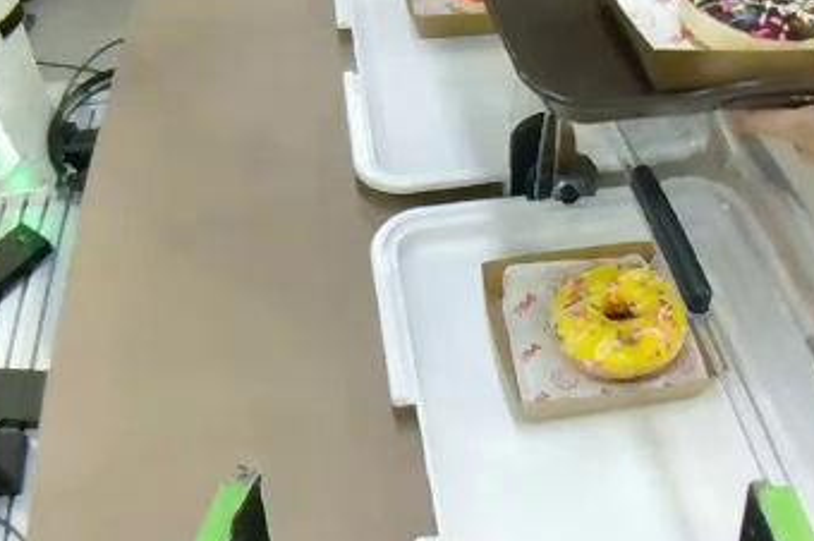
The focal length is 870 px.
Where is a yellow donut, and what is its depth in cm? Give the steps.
Location: (616, 317)
Edge pixels: (551, 321), (685, 321)
Span in the image = 685 − 551 = 134 px
True span ≈ 9.3 cm
Depth = focal length × true span / span in the image = 870 × 9.3 / 134 = 60.4 cm
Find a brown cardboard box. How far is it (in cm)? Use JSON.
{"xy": [638, 393], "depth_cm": 56.2}
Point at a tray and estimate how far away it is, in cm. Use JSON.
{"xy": [563, 34], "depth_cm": 49.3}
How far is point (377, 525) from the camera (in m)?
0.52
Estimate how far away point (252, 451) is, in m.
0.56
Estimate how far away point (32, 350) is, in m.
0.80
